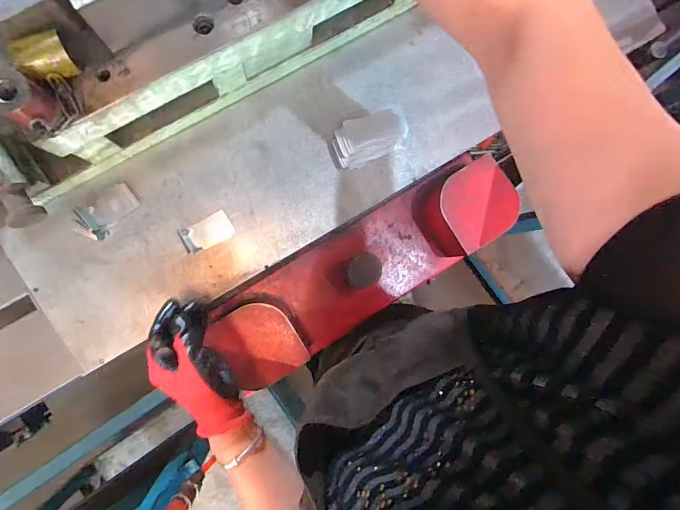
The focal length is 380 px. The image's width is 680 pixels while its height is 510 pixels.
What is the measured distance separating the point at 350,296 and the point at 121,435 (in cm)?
106.6

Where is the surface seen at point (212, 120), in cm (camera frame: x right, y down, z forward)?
(-17.5, -18.6, 52.2)

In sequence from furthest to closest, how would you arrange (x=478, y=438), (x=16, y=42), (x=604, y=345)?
(x=16, y=42) → (x=478, y=438) → (x=604, y=345)

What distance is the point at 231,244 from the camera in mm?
526

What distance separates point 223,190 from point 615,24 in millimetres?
715

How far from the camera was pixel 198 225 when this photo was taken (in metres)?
0.520

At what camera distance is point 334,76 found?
550 mm

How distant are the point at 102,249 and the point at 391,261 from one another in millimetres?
434

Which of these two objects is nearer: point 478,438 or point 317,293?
point 478,438

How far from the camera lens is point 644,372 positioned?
162mm

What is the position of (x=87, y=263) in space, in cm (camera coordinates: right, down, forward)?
(-33.4, 1.1, 50.3)

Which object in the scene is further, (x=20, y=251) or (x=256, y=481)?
(x=20, y=251)

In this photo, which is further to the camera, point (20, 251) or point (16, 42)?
point (20, 251)

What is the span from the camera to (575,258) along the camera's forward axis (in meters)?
0.224

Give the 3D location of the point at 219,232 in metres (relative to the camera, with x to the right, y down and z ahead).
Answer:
(-0.166, -0.032, 0.524)

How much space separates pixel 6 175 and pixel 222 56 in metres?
0.273

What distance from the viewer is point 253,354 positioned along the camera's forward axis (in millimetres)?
556

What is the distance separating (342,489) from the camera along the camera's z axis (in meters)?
0.265

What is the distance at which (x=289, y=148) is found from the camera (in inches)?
21.29

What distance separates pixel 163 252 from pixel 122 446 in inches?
40.97

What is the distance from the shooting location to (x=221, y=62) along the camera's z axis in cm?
42.8

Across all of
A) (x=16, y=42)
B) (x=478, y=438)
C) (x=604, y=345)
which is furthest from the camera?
(x=16, y=42)

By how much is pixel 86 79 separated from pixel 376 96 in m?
0.359
